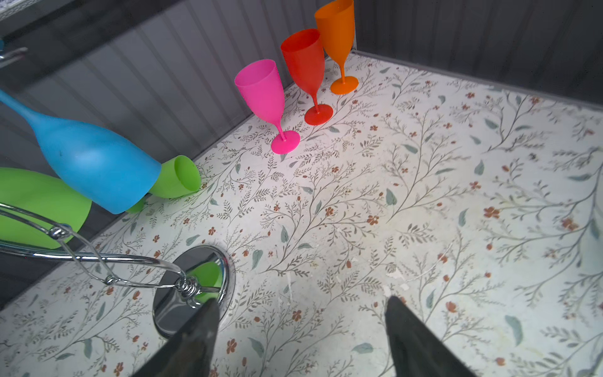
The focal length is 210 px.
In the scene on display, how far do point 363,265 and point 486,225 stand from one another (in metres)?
0.179

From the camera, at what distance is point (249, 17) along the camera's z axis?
53.4cm

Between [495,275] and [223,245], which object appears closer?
[495,275]

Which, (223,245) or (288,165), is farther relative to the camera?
(288,165)

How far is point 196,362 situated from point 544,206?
0.430 meters

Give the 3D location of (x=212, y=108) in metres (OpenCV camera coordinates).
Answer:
(-0.250, -0.208, 0.591)

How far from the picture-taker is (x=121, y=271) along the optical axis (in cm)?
44.6

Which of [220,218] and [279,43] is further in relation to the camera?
[279,43]

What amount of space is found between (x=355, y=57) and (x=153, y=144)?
61.3cm

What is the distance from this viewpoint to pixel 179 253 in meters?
0.430

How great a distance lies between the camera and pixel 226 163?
540 millimetres

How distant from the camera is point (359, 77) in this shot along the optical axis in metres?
0.579

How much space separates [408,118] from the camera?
1.471 ft

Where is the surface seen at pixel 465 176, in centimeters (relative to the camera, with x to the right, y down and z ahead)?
(26.6, -1.8, 34.5)

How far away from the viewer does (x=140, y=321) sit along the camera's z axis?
0.370 metres

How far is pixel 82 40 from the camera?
39.2 centimetres

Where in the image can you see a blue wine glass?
[95,164]

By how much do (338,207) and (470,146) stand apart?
252 millimetres
